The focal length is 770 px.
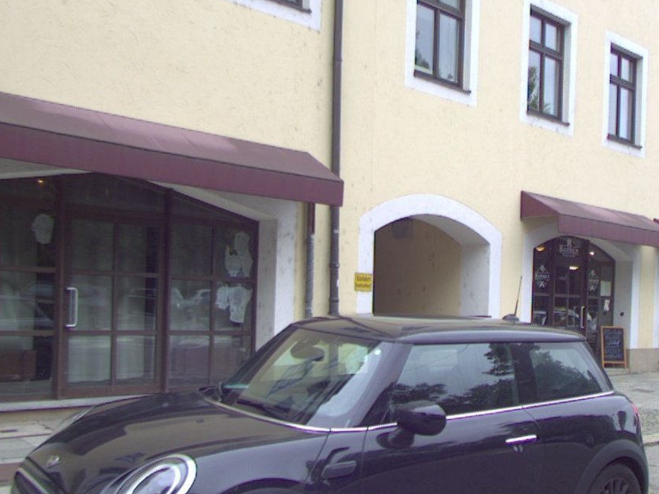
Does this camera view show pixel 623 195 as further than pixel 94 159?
Yes

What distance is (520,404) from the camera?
13.8ft

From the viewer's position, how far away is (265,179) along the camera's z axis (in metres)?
9.09

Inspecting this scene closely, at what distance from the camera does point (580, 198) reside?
574 inches

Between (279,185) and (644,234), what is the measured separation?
841cm

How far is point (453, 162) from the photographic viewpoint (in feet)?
40.4

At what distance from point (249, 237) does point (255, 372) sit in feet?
19.6

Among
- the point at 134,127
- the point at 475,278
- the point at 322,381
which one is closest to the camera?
the point at 322,381

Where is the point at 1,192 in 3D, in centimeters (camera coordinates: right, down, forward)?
(-361, -56, 880)

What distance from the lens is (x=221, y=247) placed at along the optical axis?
10.5 meters

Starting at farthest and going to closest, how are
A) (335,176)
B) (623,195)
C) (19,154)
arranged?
(623,195) → (335,176) → (19,154)

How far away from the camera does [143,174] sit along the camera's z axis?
815cm

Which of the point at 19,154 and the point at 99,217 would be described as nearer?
the point at 19,154

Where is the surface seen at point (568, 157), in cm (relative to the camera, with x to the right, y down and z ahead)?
(444, -159, 1430)

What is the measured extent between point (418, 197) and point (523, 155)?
9.04 feet

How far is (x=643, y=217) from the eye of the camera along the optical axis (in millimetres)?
15142

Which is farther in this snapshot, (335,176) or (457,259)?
(457,259)

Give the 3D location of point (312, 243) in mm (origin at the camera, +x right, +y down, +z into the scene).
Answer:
(-217, -42, 10270)

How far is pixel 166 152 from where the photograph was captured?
8.31m

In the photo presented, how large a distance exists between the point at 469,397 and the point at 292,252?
232 inches

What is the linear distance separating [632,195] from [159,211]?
10376mm

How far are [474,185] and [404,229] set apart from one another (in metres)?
2.07

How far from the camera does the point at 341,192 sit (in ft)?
35.6
